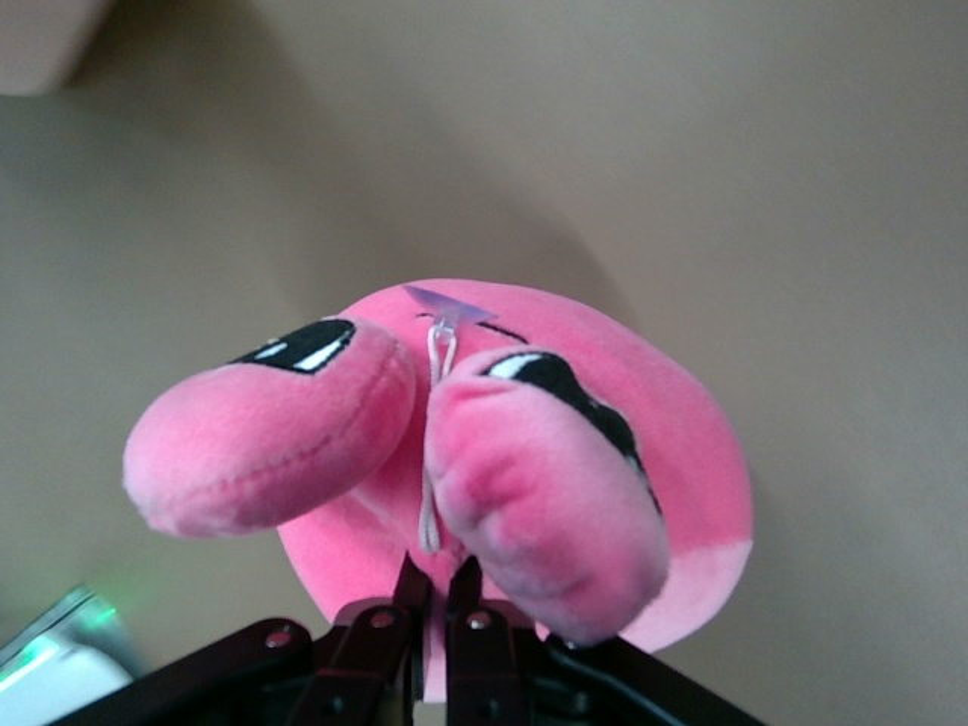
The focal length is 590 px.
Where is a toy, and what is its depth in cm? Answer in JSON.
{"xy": [448, 422], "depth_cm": 10.8}
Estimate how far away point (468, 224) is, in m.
0.338
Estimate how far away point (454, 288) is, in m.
0.163
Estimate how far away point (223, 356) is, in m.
0.419
